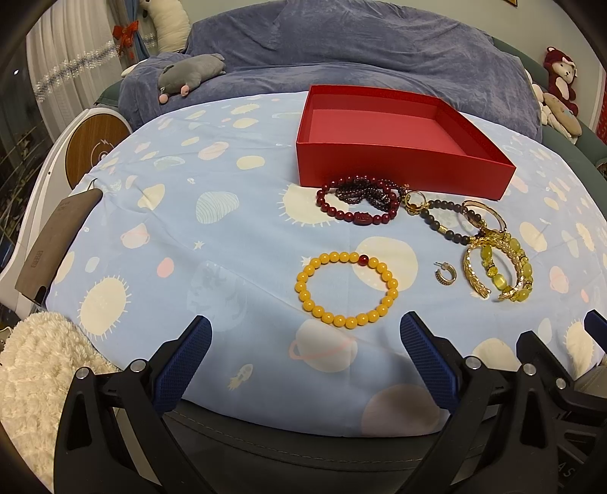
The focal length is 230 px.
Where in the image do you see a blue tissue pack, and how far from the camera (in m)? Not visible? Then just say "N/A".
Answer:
N/A
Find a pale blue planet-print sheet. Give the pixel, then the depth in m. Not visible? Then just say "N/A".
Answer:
(x=189, y=236), 0.192 m
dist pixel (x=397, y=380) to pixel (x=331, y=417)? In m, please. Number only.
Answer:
0.043
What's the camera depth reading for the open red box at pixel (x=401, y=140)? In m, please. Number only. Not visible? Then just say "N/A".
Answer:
0.283
